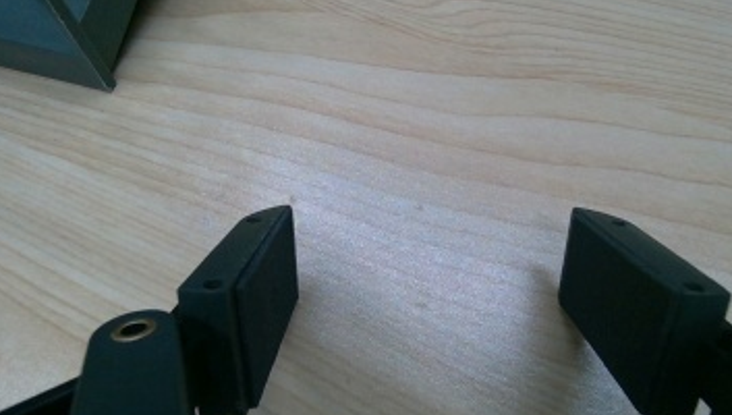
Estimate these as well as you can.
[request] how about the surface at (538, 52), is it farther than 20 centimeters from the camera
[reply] No.
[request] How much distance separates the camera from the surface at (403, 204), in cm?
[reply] 12.0 centimeters.
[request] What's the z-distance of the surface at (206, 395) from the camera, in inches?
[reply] 2.7 inches.
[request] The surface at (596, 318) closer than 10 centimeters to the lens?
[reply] Yes.
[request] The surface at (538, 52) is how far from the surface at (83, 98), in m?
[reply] 0.144 meters.
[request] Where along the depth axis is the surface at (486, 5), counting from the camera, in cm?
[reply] 16.1 centimeters.
